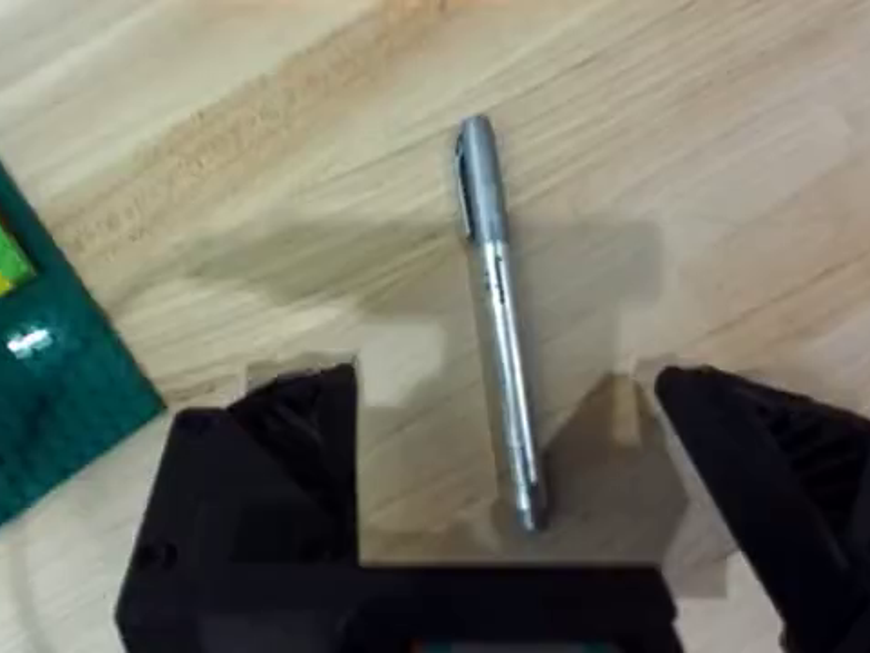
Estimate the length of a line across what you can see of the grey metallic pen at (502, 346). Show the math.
Real size ~ 14.0 cm
Opposite edges: (470, 119), (528, 530)
Size in pixels = sqrt((528 - 470)**2 + (530 - 119)**2) = 415 px
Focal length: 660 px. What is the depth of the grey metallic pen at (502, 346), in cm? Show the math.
Depth = focal length * real size / size in pixels = 660 * 14.0 / 415 = 22.3 cm
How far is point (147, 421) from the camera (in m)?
0.233
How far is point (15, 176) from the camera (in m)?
0.243
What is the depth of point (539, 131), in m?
0.236
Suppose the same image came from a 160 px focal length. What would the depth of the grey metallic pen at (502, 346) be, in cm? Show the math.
Depth = focal length * real size / size in pixels = 160 * 14.0 / 415 = 5.4 cm
